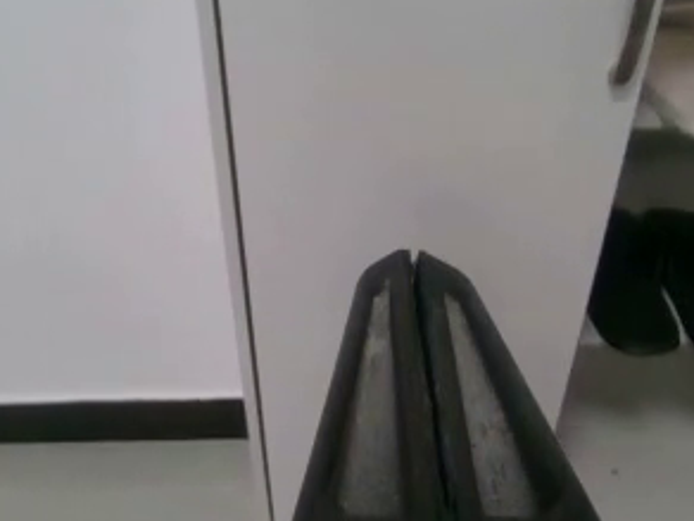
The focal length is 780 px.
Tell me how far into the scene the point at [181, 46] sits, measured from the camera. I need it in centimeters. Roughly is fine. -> 63 cm
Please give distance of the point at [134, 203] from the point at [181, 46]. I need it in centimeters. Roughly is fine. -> 16 cm
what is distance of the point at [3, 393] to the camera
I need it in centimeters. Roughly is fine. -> 84 cm
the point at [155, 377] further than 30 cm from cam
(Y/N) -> Y
